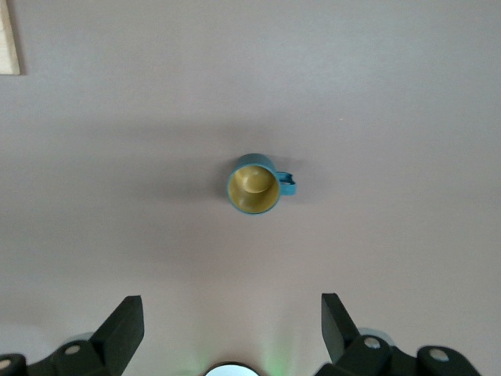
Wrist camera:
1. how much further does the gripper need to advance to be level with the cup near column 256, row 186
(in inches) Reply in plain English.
The forward distance from the fingertips along the gripper's pointing direction to the cup near column 256, row 186 is 15.4 inches.
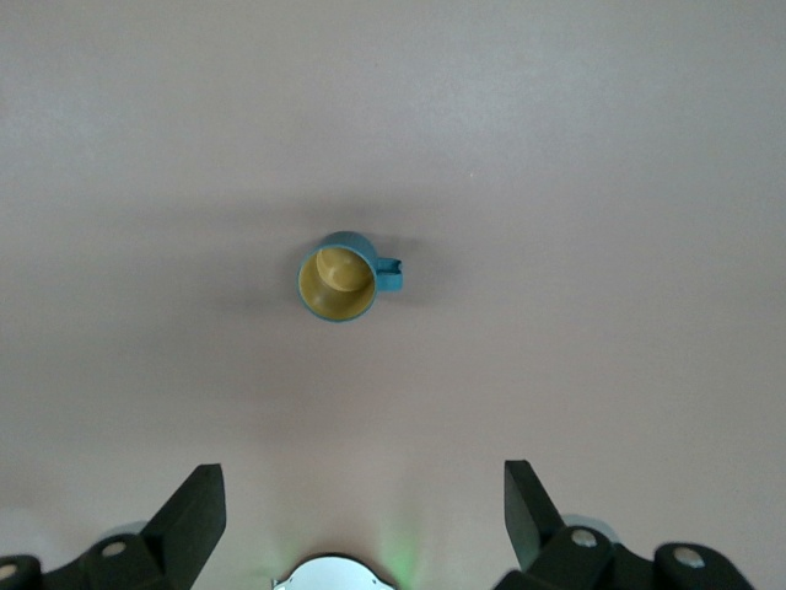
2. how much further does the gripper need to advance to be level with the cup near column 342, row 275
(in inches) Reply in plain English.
The forward distance from the fingertips along the gripper's pointing direction to the cup near column 342, row 275 is 16.3 inches.
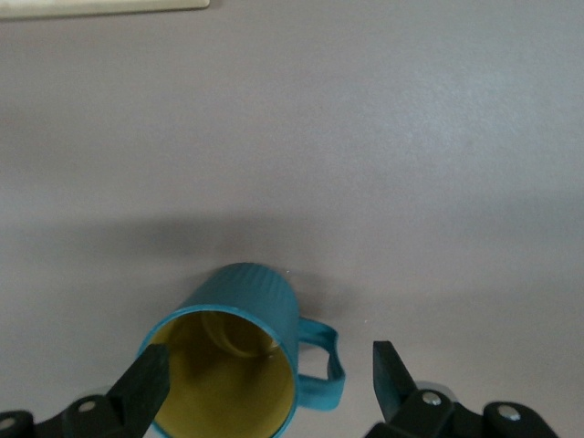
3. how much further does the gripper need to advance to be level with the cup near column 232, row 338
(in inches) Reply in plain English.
The forward distance from the fingertips along the gripper's pointing direction to the cup near column 232, row 338 is 3.2 inches.
